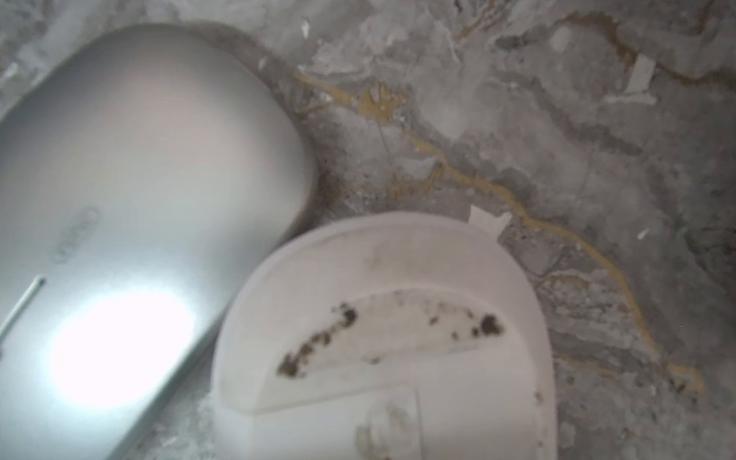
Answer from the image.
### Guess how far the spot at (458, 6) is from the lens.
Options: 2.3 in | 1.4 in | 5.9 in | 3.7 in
3.7 in

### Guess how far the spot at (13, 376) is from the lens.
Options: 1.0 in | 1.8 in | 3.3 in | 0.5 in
3.3 in

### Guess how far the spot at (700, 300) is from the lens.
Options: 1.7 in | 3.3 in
3.3 in

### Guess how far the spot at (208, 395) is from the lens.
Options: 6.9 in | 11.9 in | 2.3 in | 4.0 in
4.0 in

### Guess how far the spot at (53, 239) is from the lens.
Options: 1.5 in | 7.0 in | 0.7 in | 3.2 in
3.2 in

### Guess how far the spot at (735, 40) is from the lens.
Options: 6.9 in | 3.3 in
3.3 in

